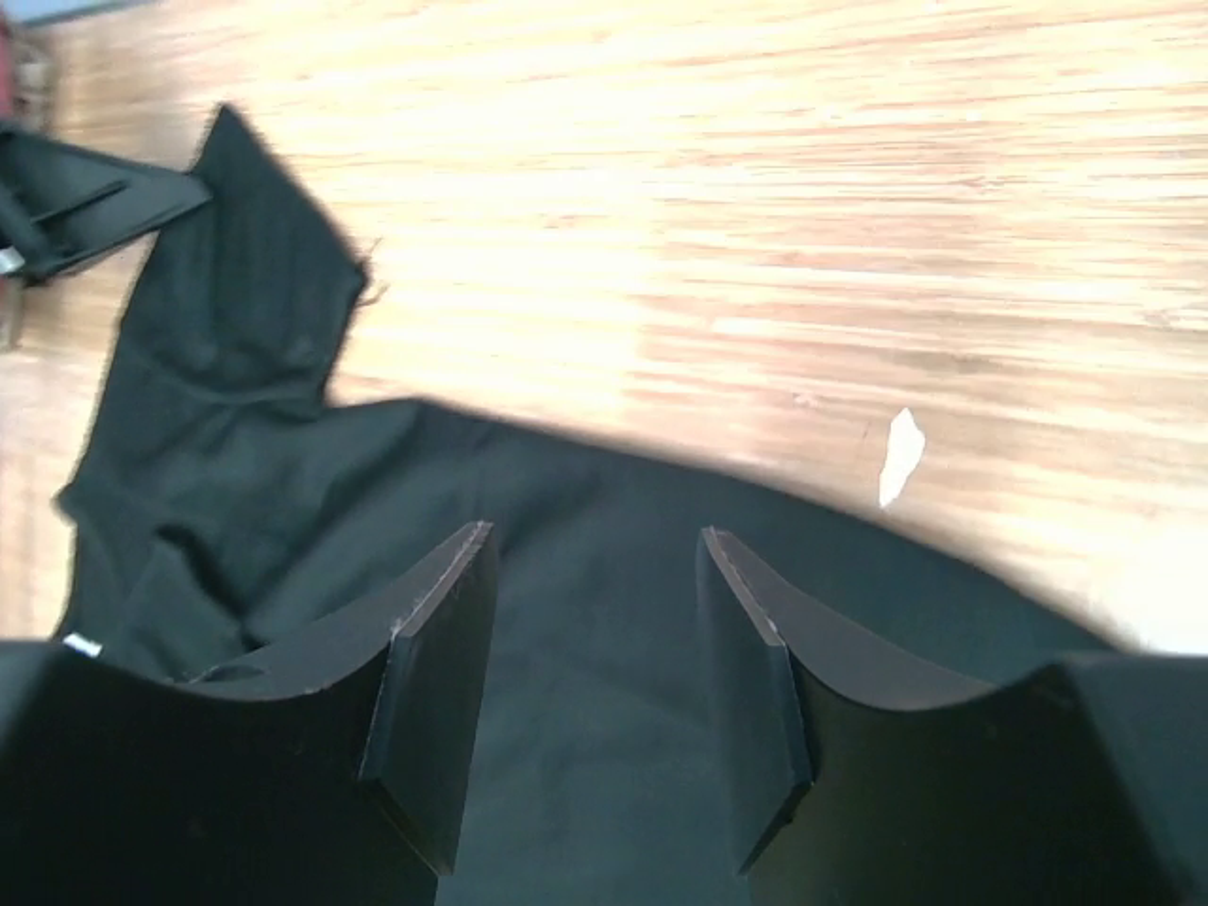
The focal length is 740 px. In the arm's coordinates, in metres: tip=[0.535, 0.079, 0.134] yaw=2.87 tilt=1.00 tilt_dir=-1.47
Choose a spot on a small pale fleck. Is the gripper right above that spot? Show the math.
Small pale fleck: pixel (903, 452)
Going straight down, the gripper lands at: (761, 515)
Offset right in the picture: about 0.043 m
Offset up in the picture: about 0.020 m
Picture right, in the arm's axes = (cos(yaw), sin(yaw)) = (cos(2.87), sin(2.87)) = (-0.963, 0.268)
Picture up, in the arm's axes = (-sin(yaw), cos(yaw)) = (-0.268, -0.963)
Move = offset right * picture right + offset up * picture up = 0.043 * (-0.963, 0.268) + 0.020 * (-0.268, -0.963) = (-0.047, -0.008) m
Target = tip + move = (0.535, 0.079) + (-0.047, -0.008) = (0.488, 0.071) m
Distance to move = sqrt((-0.047)^2 + (-0.008)^2) = 0.048 m
Lined up (within 0.02 m)? 0.048 >= 0.02, so no
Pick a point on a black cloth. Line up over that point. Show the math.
Black cloth: pixel (236, 504)
Going straight down, the gripper lands at: (761, 515)
Offset right in the picture: about -0.287 m
Offset up in the picture: about -0.005 m
Picture right, in the arm's axes = (cos(yaw), sin(yaw)) = (cos(2.87), sin(2.87)) = (-0.963, 0.268)
Picture up, in the arm's axes = (-sin(yaw), cos(yaw)) = (-0.268, -0.963)
Move = offset right * picture right + offset up * picture up = -0.287 * (-0.963, 0.268) + (-0.005) * (-0.268, -0.963) = (0.278, -0.072) m
Target = tip + move = (0.535, 0.079) + (0.278, -0.072) = (0.813, 0.007) m
Distance to move = sqrt(0.278^2 + (-0.072)^2) = 0.287 m
Lined up before the move (within 0.02 m)? 0.287 >= 0.02, so no
